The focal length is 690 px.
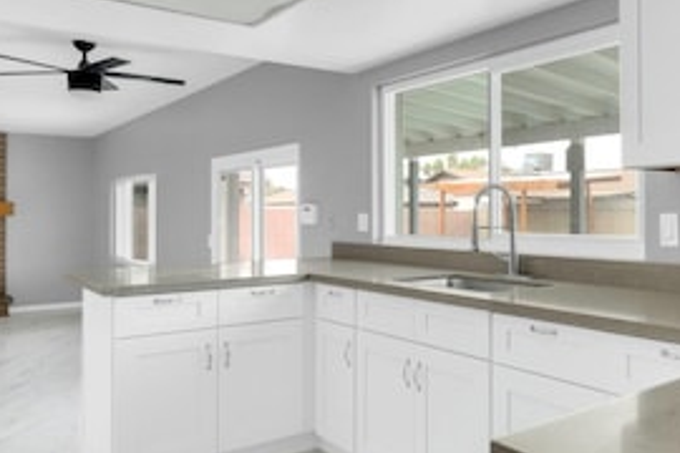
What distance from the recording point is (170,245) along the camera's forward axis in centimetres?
737

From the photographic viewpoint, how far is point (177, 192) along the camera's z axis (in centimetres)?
717

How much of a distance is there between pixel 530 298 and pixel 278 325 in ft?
4.67

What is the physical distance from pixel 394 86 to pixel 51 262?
24.0ft

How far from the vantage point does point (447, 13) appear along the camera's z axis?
3.05 m

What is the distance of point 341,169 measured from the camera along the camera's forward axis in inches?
176

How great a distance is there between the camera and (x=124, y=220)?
9.07 meters

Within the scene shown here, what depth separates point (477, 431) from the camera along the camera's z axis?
7.79ft

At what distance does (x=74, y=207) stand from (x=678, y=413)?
10.0 meters

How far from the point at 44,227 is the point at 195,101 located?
4.32 m

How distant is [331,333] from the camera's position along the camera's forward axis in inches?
129

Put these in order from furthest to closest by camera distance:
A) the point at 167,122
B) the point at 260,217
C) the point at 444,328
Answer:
1. the point at 167,122
2. the point at 260,217
3. the point at 444,328

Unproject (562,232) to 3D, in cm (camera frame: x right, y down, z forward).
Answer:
(101, 3, 296)

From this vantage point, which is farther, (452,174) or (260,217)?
(260,217)

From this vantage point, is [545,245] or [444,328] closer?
[444,328]

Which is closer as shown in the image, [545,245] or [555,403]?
[555,403]

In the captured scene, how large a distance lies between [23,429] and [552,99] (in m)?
3.35

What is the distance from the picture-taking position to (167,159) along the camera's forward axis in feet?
24.3

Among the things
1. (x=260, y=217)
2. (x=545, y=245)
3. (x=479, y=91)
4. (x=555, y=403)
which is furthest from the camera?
(x=260, y=217)

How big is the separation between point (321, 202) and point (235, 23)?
4.89ft

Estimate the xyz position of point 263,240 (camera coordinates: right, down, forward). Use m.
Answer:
(-0.54, 0.10, 5.71)

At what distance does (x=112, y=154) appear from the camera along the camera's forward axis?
366 inches

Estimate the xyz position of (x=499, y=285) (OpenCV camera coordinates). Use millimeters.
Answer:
(700, 256, 2901)
